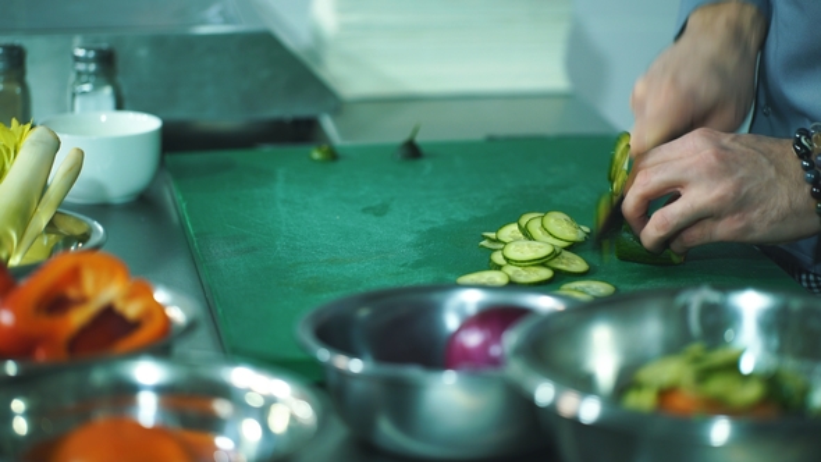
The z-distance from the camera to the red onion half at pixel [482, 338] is 1.1 meters.
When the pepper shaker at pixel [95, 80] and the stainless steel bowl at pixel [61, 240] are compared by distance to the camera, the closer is the stainless steel bowl.
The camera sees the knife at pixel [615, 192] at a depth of 1.5 meters.
